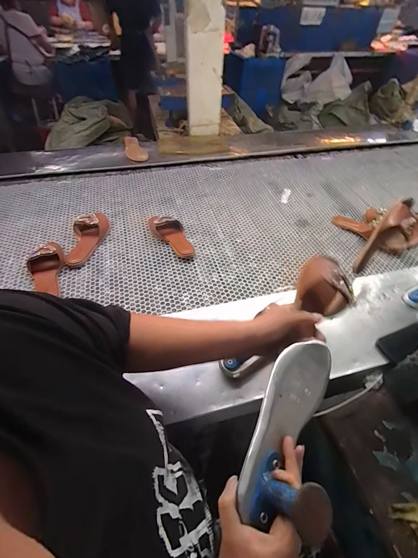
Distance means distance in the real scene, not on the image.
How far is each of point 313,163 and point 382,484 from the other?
1338 millimetres

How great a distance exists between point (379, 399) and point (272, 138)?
1265mm

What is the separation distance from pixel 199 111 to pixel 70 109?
1393mm

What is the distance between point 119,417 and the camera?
0.824ft

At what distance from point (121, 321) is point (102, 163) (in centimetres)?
110.6

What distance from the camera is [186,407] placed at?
52.3cm

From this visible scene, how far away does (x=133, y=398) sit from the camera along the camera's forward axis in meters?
0.30

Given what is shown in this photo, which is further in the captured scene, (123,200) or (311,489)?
(123,200)

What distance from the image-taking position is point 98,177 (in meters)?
1.26

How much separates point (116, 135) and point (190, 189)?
4.913ft

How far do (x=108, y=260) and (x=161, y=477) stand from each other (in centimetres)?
66.2

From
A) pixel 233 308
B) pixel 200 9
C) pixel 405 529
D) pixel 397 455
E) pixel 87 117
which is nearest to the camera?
pixel 405 529

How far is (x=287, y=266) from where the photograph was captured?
83.5 cm

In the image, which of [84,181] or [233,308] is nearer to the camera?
[233,308]

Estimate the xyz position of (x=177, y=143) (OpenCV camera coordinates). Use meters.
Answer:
(-0.166, -0.722, 1.417)

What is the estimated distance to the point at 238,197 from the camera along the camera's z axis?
3.586 feet

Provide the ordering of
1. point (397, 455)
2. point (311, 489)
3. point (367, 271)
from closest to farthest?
point (311, 489) → point (397, 455) → point (367, 271)

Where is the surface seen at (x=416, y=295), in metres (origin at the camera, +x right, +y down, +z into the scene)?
(0.544, 0.043, 0.699)

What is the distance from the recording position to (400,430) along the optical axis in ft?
1.76

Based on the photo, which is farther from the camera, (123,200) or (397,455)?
(123,200)

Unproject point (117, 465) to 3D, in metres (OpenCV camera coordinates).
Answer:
(-0.073, 0.150, 0.214)

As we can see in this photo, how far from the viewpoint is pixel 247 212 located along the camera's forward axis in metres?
1.02

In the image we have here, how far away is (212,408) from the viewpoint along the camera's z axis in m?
0.52
